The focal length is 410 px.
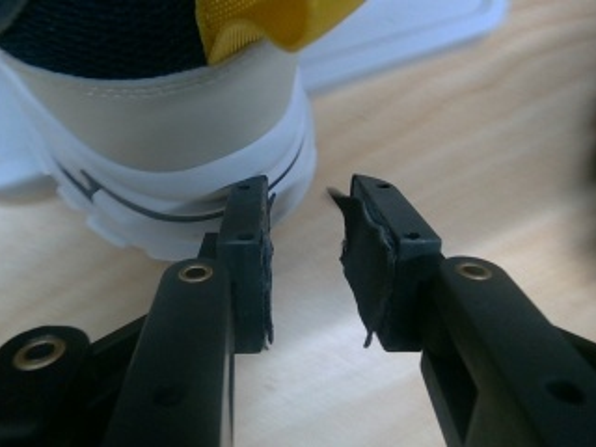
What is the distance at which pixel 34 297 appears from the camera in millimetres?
130

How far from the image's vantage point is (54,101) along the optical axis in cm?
9.3

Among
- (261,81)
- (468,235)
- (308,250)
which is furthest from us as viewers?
(468,235)

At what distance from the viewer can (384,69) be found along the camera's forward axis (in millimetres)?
178

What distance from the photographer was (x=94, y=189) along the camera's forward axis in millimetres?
114

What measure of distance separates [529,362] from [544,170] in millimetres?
170

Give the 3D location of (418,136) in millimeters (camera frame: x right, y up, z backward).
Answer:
(53, 38, -180)

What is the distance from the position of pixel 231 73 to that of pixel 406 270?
5.9 cm

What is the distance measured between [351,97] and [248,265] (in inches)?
4.57

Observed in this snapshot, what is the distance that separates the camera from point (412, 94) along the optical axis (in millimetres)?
183

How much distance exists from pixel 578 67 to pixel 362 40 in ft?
0.41

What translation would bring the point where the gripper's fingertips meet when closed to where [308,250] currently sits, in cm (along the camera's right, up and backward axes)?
(0.4, -1.5, -5.1)

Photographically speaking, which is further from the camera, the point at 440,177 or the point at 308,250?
the point at 440,177

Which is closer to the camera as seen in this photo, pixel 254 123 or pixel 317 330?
pixel 254 123

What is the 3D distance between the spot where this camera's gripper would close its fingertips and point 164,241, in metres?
0.05

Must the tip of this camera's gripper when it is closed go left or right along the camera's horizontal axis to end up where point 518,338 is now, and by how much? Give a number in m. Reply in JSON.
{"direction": "right", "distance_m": 0.032}

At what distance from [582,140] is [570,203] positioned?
35mm

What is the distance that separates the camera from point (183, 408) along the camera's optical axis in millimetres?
50

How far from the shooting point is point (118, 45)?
0.255ft

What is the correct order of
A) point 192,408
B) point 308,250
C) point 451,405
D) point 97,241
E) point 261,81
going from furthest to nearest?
1. point 308,250
2. point 97,241
3. point 261,81
4. point 451,405
5. point 192,408

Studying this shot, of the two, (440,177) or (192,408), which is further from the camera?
(440,177)

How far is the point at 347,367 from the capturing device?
6.11 inches

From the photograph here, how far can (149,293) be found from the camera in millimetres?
140

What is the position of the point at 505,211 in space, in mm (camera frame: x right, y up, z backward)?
(94, 5, -186)

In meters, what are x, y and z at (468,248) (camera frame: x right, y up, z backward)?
(0.074, -0.011, -0.178)

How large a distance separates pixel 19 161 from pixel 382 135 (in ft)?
0.45

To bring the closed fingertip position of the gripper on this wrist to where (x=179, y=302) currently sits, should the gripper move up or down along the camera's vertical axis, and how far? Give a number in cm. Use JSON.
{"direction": "down", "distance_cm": 1.8}
